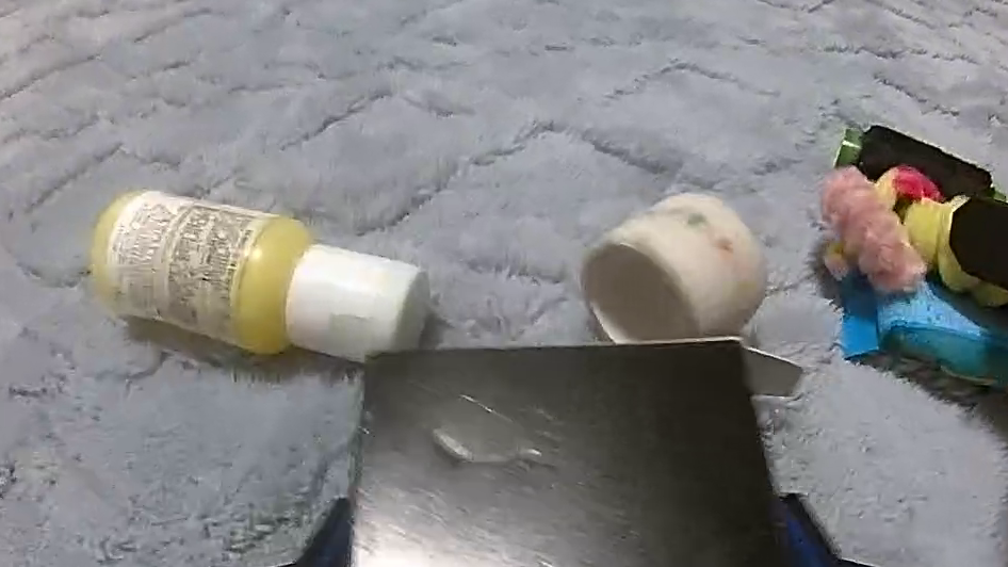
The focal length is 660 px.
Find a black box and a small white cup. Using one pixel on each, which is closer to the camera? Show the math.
Black box: at (570, 547), depth ≈ 9.7 cm
Small white cup: at (675, 280), depth ≈ 12.4 cm
Compare the depths: 9.7 < 12.4
Closer to the camera: black box
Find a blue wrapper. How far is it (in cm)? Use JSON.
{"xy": [973, 355], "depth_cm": 13.4}
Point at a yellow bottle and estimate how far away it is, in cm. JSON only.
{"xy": [250, 275], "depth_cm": 12.6}
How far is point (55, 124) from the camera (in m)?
0.20
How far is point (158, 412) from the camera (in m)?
0.13
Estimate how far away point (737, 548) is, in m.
0.10
